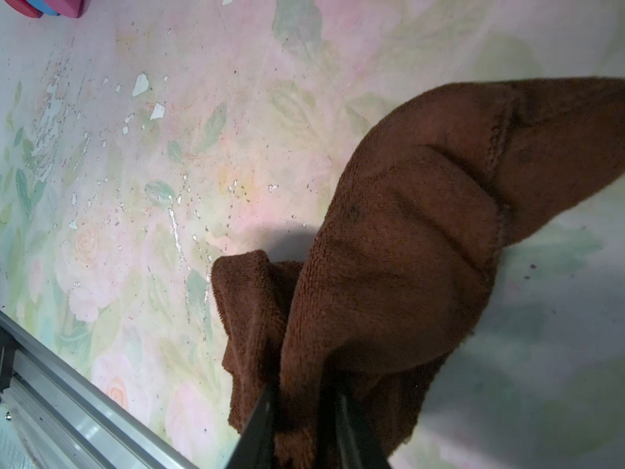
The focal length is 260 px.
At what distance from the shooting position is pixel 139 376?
0.654ft

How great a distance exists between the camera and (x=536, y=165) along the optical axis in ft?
0.34

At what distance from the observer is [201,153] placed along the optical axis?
0.19 meters

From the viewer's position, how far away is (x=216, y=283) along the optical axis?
0.13 m

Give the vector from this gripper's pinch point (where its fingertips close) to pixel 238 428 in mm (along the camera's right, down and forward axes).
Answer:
(-30, 32, 26)

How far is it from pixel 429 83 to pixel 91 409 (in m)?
0.35

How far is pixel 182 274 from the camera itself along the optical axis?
0.619 ft

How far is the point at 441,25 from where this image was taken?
135 mm

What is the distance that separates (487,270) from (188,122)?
0.683 ft

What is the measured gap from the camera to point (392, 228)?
0.10 metres

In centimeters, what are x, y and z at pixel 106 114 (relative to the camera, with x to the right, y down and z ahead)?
(-19.7, -10.6, 24.1)

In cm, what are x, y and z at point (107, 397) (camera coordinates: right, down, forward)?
(-17.8, 13.2, 21.4)

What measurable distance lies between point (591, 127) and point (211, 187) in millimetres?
190

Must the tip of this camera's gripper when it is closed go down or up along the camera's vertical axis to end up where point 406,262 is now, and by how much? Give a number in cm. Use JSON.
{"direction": "up", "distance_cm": 4.3}

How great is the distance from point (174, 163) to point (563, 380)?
9.79 inches

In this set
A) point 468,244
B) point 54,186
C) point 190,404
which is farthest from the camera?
point 54,186

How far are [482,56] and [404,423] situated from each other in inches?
6.22

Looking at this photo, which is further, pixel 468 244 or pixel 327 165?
pixel 327 165

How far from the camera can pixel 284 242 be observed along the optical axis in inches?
6.26

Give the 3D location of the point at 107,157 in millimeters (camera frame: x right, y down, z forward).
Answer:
(-192, -67, 235)

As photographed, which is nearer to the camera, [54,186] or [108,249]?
[108,249]

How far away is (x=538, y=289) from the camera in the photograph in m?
0.11

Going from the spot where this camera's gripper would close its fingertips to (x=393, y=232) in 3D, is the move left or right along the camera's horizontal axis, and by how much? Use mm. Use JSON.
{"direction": "right", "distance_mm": 35}

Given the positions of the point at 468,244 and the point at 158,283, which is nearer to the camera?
the point at 468,244

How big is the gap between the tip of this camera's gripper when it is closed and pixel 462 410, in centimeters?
7.8

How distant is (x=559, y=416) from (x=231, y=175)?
19.8 cm

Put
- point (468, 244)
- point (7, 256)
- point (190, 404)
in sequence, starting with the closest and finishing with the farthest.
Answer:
point (468, 244), point (190, 404), point (7, 256)
